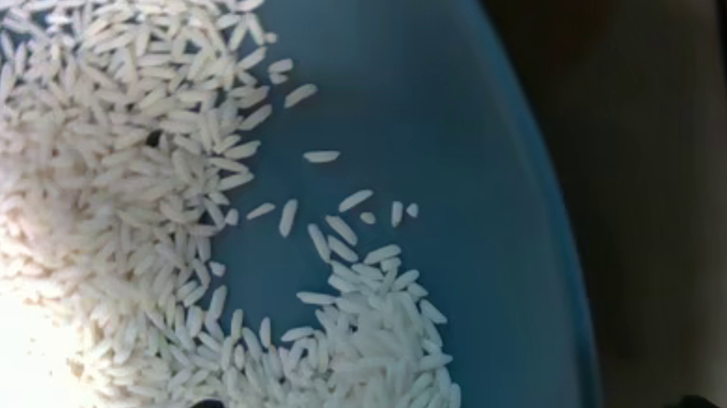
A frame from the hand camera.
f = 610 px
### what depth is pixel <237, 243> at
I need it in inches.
4.2 in

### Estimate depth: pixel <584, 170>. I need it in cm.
10.1 cm

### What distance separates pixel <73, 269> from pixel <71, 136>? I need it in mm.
23 mm

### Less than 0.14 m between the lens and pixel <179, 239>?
yes

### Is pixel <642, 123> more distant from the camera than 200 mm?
no

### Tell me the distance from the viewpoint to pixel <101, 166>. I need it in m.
0.109 m

